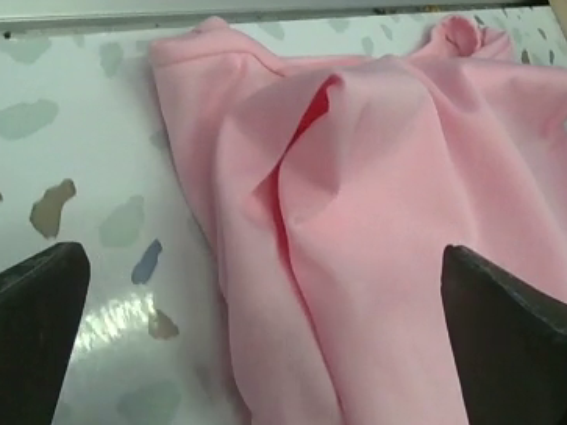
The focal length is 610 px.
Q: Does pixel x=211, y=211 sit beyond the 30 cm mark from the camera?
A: no
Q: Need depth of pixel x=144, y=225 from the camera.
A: 19.8 cm
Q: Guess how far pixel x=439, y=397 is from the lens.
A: 20.5 cm
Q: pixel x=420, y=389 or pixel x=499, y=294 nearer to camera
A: pixel x=499, y=294
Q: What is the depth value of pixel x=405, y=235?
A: 23.9 cm
